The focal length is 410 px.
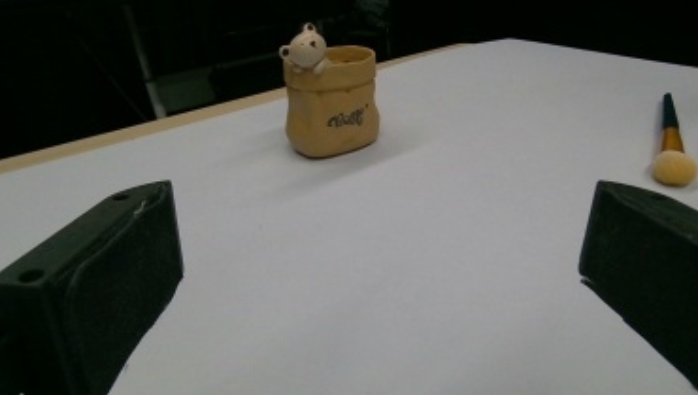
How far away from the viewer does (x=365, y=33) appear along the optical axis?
6.632ft

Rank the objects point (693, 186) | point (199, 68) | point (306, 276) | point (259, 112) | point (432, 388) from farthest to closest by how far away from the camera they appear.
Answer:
point (199, 68) → point (259, 112) → point (693, 186) → point (306, 276) → point (432, 388)

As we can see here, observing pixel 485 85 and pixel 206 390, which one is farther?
pixel 485 85

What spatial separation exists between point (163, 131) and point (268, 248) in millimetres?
255

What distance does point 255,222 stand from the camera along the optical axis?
27.9cm

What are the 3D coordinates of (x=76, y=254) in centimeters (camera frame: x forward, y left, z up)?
(6.2, 4.2, -0.9)

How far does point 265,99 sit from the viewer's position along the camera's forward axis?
540mm

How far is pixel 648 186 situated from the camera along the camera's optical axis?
28.6 cm

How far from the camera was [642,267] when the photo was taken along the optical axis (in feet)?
0.24

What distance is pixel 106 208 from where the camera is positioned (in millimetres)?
78

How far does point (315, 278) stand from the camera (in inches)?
9.01

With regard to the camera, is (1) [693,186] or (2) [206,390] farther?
(1) [693,186]

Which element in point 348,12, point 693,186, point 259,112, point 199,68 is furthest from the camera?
point 199,68

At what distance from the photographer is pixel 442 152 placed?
348mm

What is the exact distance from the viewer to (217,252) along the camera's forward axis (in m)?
0.25

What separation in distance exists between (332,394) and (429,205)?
0.15m

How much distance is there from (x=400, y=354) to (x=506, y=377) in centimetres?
4.5

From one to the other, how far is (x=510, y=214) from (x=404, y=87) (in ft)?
0.91

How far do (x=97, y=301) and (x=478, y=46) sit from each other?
0.71 meters

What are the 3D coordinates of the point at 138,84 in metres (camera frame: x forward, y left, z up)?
(1.662, 0.860, 0.464)

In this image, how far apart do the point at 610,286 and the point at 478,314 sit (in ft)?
0.41

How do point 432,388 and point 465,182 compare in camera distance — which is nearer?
point 432,388

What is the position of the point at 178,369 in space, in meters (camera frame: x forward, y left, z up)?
(0.184, 0.077, -0.077)
